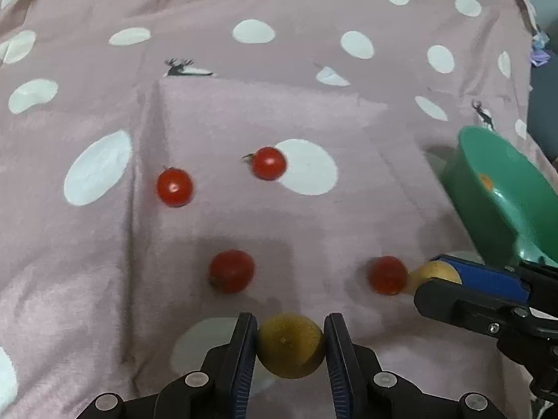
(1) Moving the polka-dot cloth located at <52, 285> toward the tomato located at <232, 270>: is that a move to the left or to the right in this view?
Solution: Right
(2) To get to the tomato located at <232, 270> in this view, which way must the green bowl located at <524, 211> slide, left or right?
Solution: Left
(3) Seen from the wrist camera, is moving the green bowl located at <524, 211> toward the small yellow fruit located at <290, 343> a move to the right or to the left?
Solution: Left
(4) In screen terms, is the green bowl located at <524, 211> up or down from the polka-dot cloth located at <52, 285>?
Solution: Up
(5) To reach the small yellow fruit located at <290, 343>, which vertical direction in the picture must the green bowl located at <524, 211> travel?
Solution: Down
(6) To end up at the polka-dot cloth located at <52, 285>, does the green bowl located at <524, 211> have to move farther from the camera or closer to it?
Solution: Closer
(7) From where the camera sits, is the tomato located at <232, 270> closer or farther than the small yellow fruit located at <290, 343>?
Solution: Farther
